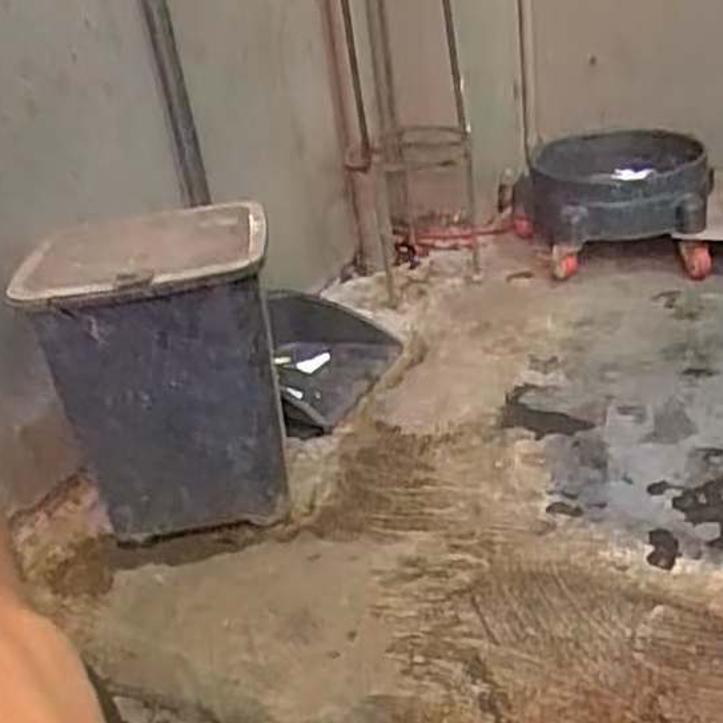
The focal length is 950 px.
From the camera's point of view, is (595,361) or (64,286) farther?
(595,361)

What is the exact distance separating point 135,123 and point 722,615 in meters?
0.863

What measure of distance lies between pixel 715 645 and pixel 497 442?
0.391 metres

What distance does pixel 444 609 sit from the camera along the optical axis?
0.869 meters

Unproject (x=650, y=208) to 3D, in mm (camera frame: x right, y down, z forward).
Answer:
(439, -232, 1438)

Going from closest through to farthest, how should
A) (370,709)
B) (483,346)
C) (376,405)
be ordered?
(370,709)
(376,405)
(483,346)

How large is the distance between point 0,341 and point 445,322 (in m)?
0.667

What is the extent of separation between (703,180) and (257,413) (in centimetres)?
84.6

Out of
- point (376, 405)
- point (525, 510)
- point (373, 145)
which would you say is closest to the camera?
point (525, 510)

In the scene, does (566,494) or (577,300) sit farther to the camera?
(577,300)

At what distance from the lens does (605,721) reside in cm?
73.6

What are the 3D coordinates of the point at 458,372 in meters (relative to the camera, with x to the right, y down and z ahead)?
(0.134, 0.015, 1.303)

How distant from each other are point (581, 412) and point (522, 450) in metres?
0.113

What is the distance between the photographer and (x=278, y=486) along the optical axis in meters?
1.008

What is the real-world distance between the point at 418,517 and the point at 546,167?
2.997 feet

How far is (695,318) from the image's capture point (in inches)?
53.09

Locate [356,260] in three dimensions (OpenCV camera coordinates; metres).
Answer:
(-0.008, -0.175, 1.681)

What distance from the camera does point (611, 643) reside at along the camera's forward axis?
80.7 centimetres

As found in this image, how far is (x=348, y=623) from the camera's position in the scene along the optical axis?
2.849ft

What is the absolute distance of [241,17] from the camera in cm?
138.4

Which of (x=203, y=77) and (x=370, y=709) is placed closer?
(x=370, y=709)

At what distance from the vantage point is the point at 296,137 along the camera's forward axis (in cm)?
151.0

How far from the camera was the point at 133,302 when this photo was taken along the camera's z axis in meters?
0.906
